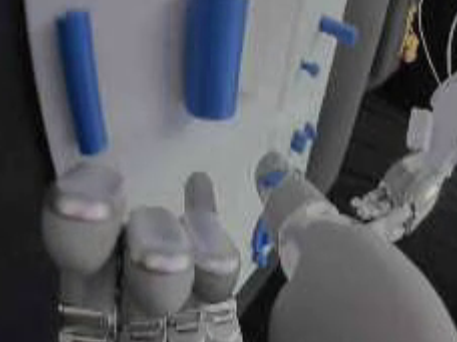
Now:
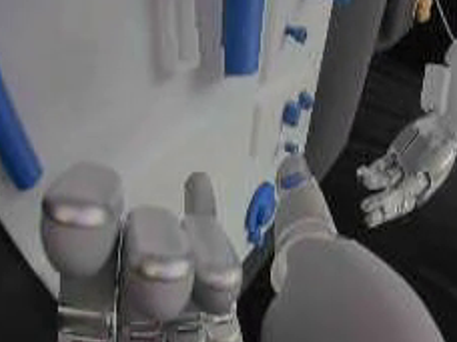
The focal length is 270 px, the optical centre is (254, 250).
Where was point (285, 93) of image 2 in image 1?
[295, 121]
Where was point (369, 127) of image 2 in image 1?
[359, 163]
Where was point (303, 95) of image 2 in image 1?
[308, 125]
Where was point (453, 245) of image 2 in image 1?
[439, 275]
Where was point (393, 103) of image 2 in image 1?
[382, 141]
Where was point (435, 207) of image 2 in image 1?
[422, 237]
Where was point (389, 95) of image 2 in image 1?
[377, 132]
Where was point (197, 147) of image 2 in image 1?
[224, 161]
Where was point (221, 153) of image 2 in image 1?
[241, 170]
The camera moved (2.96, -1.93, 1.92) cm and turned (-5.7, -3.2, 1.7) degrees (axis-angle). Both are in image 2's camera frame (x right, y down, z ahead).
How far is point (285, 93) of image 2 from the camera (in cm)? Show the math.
Match in image 1: (295, 121)
Lens distortion: too large to triangulate
Depth by eye ≈ 28.9 cm
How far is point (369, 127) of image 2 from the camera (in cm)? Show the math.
Match in image 1: (359, 163)
Lens distortion: too large to triangulate
Depth by eye ≈ 147.1 cm
